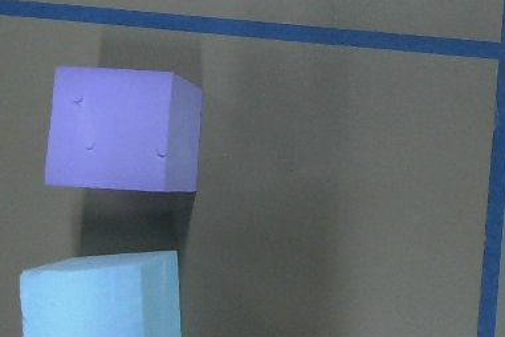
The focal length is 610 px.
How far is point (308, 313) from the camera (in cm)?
35.4
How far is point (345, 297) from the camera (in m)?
0.354
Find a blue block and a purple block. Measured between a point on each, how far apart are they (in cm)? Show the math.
Blue block: pixel (97, 323), depth ~ 28.6 cm
Purple block: pixel (119, 128), depth ~ 30.8 cm
Offset across the image ~ 9.1 cm
Depth offset = 30.8 - 28.6 = 2.2 cm
Total distance = sqrt(offset across the image**2 + depth offset**2) = sqrt(9.1**2 + 2.2**2) = 9.4 cm
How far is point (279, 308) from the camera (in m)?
0.355
